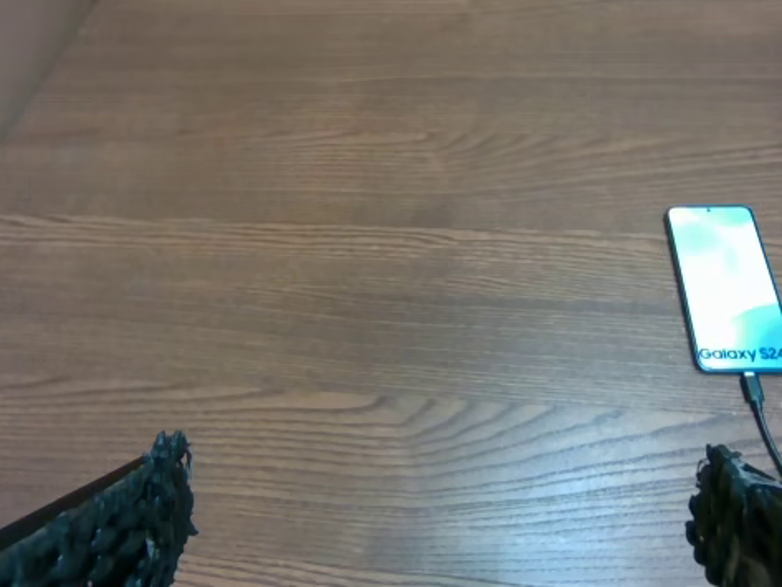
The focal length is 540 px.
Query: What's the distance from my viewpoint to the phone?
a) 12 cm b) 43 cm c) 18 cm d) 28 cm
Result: b) 43 cm
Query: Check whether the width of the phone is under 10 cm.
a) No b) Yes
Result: b) Yes
